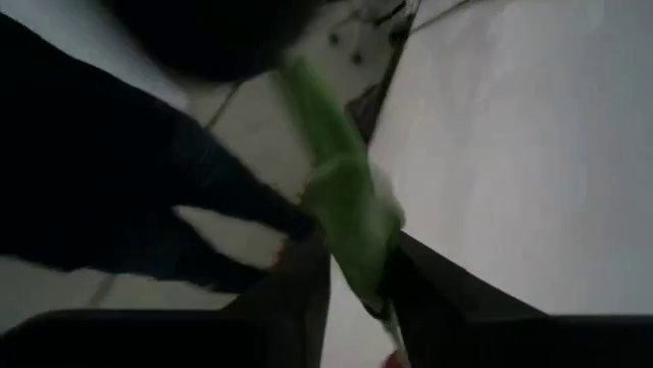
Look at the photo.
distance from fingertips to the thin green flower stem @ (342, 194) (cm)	3
